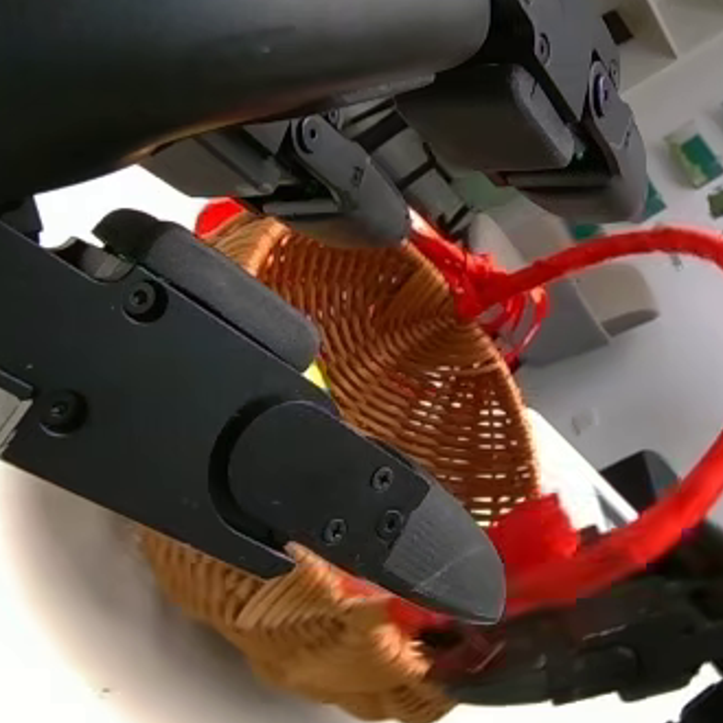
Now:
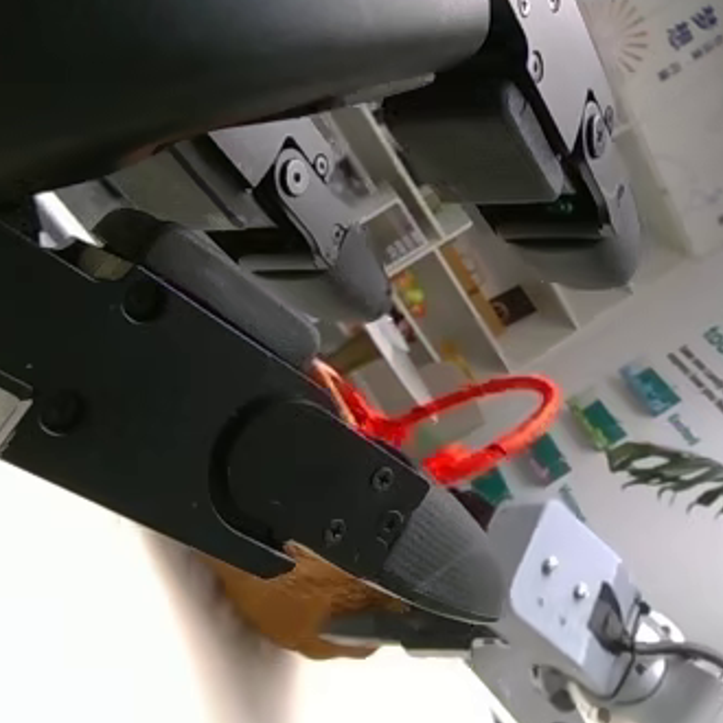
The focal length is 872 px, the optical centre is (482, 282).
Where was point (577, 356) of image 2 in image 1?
[677, 87]
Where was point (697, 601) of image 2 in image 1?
out of view
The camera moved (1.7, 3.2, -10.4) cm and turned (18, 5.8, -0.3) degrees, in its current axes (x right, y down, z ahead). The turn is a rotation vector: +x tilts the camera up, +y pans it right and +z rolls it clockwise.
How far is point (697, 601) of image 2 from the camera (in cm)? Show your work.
Same point in image 1: out of view, so can't triangulate
Depth by eye ~ 295.3 cm
